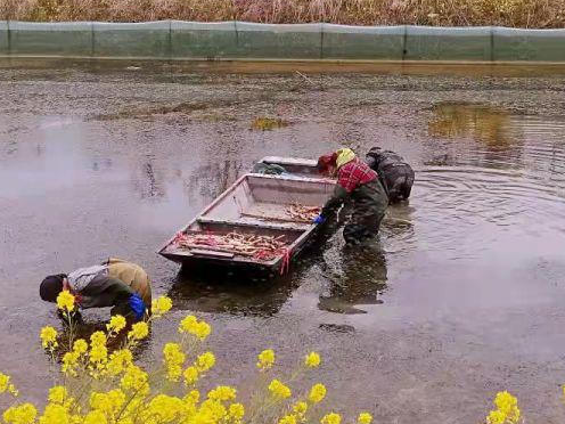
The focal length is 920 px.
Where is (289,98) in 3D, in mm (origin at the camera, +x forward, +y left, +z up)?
(19083, -153, 2351)

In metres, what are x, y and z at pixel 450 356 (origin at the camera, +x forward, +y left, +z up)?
(7.60, -1.39, -1.19)

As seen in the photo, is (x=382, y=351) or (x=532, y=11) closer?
(x=382, y=351)

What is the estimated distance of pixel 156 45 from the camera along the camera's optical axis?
2457cm

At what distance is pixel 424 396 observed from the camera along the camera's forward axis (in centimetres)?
695

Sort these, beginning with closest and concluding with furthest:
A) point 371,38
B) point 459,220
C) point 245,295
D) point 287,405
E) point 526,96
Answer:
1. point 287,405
2. point 245,295
3. point 459,220
4. point 526,96
5. point 371,38

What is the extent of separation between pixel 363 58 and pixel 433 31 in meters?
1.89

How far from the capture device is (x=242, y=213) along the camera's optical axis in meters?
10.8

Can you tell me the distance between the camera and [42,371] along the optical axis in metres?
7.29

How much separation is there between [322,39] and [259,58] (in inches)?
70.8

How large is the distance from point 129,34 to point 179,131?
30.8ft

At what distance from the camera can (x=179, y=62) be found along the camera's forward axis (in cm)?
2431

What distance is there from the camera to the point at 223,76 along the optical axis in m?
21.9

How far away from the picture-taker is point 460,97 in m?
19.1

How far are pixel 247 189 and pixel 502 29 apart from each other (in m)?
14.2

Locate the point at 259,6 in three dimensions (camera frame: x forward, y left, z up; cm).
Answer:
(2555, 65, 571)

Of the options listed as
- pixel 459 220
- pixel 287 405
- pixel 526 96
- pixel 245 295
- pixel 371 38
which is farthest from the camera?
pixel 371 38

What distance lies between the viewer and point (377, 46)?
2373 cm

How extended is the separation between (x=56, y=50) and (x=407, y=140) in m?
13.1

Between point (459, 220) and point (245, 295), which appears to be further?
point (459, 220)

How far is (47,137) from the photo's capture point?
15.4m

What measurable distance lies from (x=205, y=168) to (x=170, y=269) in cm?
426
